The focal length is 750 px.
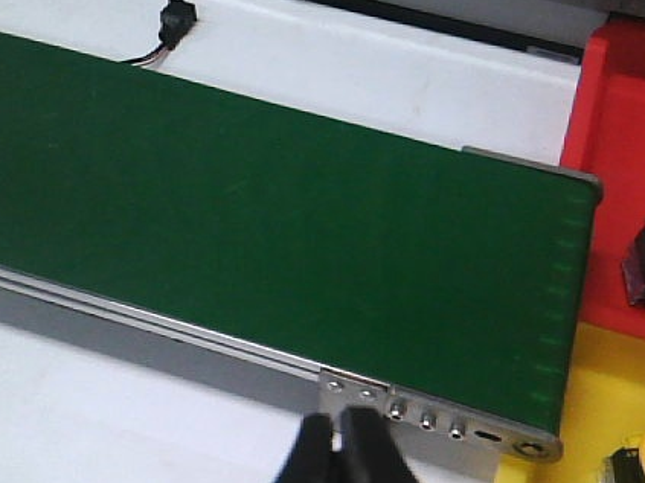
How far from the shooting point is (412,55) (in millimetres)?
561

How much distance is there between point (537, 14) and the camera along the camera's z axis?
53.8cm

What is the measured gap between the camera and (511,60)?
0.557 meters

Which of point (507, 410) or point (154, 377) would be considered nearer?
point (507, 410)

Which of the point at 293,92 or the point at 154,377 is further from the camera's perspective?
the point at 293,92

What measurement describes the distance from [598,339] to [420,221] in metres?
0.116

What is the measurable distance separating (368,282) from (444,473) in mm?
108

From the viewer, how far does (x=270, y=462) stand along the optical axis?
1.272 feet

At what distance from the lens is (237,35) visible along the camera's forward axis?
572mm

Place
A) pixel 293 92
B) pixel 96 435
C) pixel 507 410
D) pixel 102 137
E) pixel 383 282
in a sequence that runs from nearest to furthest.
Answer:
pixel 507 410 → pixel 383 282 → pixel 96 435 → pixel 102 137 → pixel 293 92

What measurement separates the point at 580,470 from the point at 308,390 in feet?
0.479

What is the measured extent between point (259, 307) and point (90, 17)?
33.5cm

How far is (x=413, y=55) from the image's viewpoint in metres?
0.561

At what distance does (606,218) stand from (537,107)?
0.103 m

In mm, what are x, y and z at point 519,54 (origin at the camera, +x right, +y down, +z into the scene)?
(146, -139, 561)

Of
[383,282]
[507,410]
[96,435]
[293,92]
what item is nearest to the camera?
[507,410]

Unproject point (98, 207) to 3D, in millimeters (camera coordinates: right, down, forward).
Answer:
(-116, -17, 395)

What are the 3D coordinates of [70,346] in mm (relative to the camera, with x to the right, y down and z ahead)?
(-141, 59, 425)

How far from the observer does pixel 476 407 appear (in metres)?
0.331

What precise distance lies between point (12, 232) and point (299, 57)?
259mm

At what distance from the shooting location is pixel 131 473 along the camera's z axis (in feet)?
1.259

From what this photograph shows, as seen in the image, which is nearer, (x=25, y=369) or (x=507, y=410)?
(x=507, y=410)

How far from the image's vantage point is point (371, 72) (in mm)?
551
